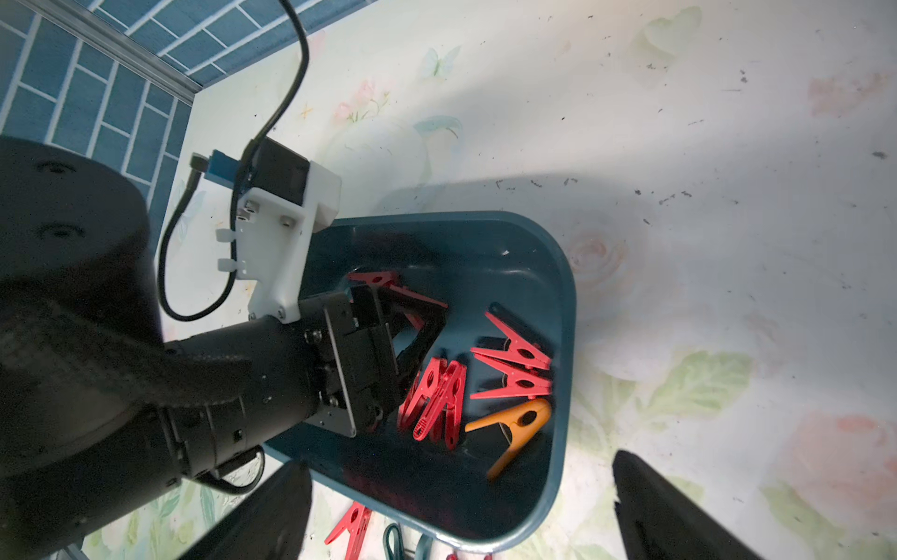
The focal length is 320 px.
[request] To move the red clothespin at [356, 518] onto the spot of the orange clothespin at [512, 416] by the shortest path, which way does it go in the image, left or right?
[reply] right
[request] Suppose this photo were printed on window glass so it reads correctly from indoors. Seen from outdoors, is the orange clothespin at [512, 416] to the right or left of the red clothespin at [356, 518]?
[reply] left
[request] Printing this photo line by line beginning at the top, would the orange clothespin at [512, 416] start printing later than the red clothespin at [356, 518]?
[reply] no
